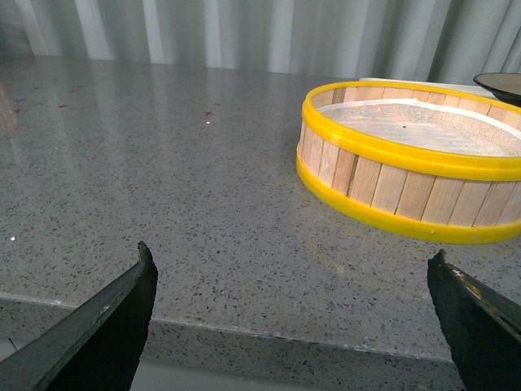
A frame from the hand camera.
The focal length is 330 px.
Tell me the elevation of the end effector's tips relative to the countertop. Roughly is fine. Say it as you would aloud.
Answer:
Seven centimetres
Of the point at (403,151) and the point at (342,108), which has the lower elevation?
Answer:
The point at (342,108)
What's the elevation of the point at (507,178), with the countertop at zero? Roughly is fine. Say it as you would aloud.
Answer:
Five centimetres
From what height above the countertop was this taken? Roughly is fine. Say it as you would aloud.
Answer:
Fourteen centimetres
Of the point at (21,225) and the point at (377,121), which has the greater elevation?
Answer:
The point at (377,121)
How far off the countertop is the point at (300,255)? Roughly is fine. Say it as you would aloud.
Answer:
Zero centimetres
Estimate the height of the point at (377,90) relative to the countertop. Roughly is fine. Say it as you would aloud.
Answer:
Six centimetres
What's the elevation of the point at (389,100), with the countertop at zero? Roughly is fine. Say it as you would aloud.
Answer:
Five centimetres
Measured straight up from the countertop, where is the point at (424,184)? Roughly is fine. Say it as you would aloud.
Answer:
Four centimetres
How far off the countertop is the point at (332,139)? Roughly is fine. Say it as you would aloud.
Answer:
Six centimetres
